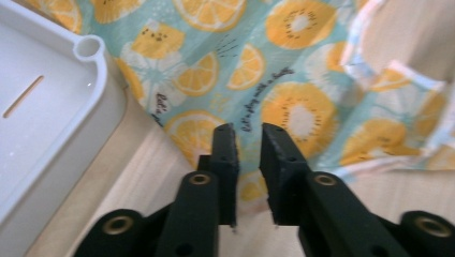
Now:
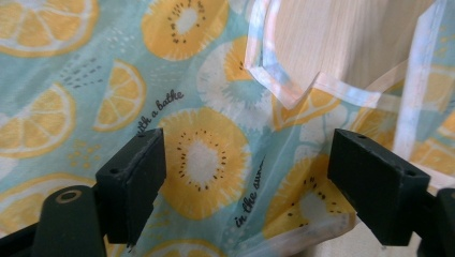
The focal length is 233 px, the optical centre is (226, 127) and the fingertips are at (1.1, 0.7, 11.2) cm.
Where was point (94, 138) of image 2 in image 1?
[227, 93]
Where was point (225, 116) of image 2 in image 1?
[323, 92]
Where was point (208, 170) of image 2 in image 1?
[306, 128]
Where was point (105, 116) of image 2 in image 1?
[235, 79]
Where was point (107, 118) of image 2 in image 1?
[236, 81]
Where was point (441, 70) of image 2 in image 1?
out of view
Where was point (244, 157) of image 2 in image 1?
[334, 124]
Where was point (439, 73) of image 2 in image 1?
out of view
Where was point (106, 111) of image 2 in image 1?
[236, 76]
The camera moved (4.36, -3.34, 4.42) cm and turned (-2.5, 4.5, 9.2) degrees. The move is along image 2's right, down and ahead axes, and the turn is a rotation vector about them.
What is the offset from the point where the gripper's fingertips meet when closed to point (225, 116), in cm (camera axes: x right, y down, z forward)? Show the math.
Match in image 1: (323, 92)
Lens distortion: small
With the camera's turn undone = (323, 92) rotated by (2.5, -4.5, -9.2) degrees = (296, 69)
Shift in x = 296 − 225 = 71 px
Pixels from centre = 296 − 226 = 70 px
Depth = (focal length × move right − pixels from centre × move ahead) ÷ shift = (233 × 4.36 − 70 × 4.42) ÷ 71 = (1015.88 − 309.4) ÷ 71 = 706.48 ÷ 71 = 10.0 cm
Right of the camera = (x − centre x) × depth ÷ focal length = (225 − 226) × 10.0 ÷ 233 = 0.0 cm
Down from the camera = (y − centre y) × depth ÷ focal length = (116 − 127) × 10.0 ÷ 233 = -0.5 cm
Offset = (right, down, depth) − fingertips = (0.0, -0.5, 10.0) − (1.1, 0.7, 11.2) = (-1.1, -1.2, -1.2) cm
Between the fingers? maybe
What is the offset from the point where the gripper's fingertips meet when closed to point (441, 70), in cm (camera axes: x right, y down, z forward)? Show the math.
Match in image 1: out of view, so can't triangulate
Depth by eye ≈ 12.3 cm
Right of the camera ≈ 11.5 cm
Down from the camera ≈ -3.1 cm
Offset = (right, down, depth) − fingertips = (11.5, -3.1, 12.3) − (1.1, 0.7, 11.2) = (10.4, -3.8, 1.1) cm
Between the fingers? no
